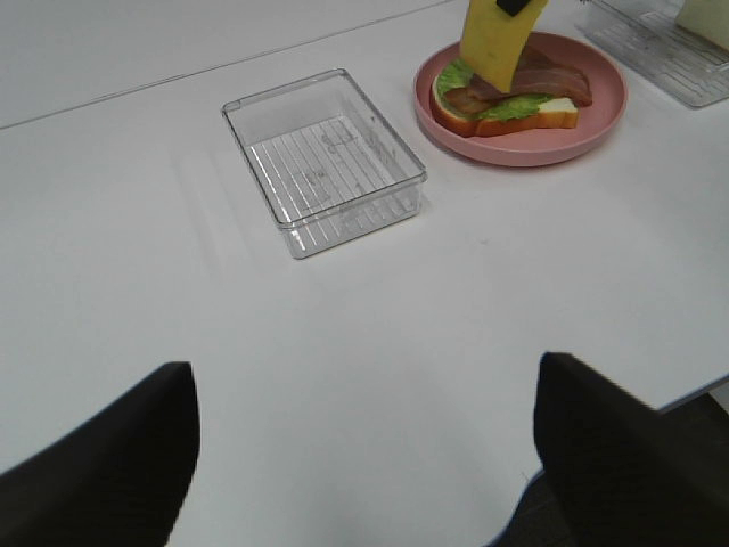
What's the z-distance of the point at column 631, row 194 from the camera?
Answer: 50.0 centimeters.
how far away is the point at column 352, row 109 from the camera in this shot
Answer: 58.1 centimeters.
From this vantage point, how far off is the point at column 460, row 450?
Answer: 36.0 centimeters.
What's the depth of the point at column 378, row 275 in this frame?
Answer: 46.1 centimeters.
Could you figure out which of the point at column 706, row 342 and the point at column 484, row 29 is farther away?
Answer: The point at column 484, row 29.
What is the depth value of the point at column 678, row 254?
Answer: 45.2 centimeters.
